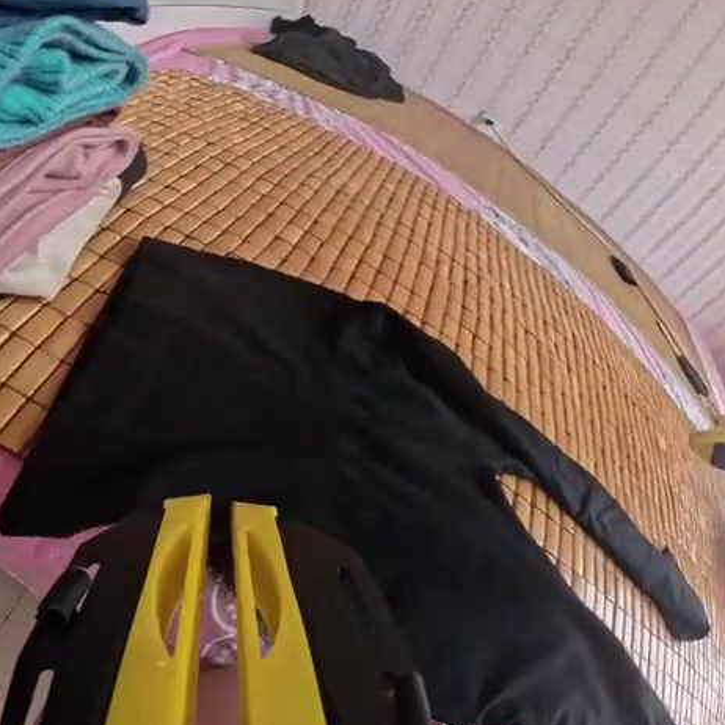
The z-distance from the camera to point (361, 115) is 112.8 cm.
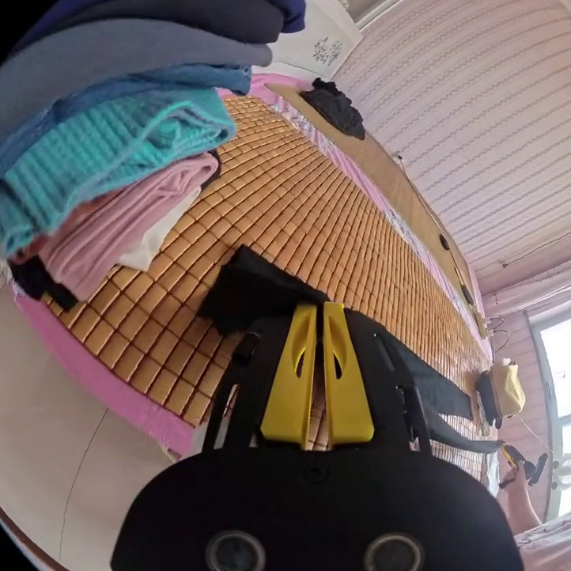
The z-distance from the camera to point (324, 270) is 48.7 cm.
